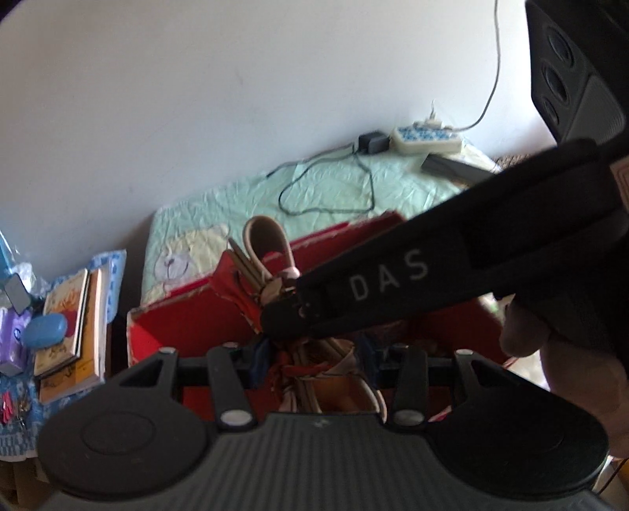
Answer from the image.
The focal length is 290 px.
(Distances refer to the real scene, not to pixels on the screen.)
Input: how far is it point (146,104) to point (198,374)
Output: Approximately 61.3 centimeters.
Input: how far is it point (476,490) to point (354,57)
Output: Approximately 71.9 centimeters.
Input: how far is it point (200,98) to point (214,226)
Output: Approximately 28.3 centimeters.
